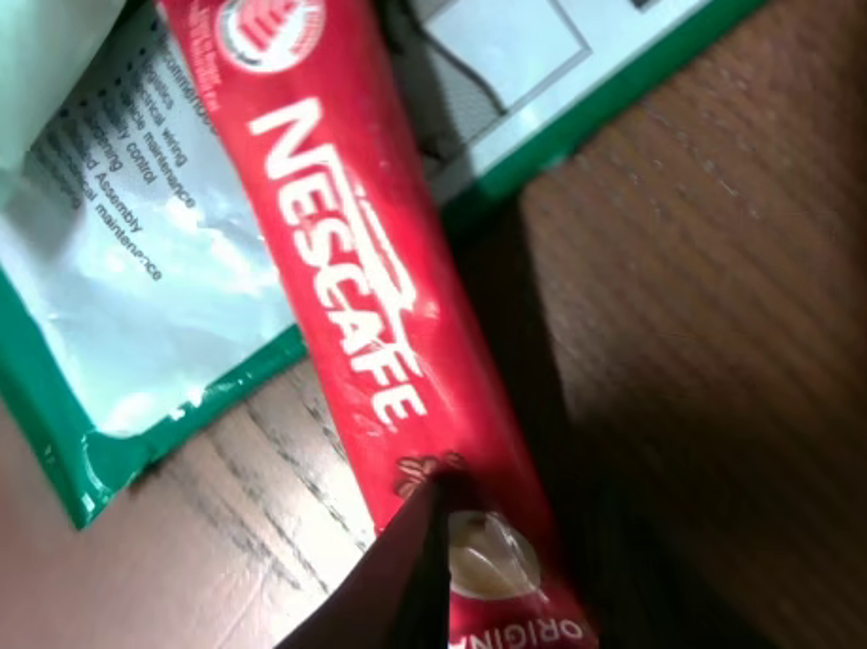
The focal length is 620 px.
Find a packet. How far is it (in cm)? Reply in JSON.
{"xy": [276, 33], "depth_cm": 8.0}
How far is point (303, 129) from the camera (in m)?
0.08
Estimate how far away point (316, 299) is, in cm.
8.5
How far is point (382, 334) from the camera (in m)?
0.09
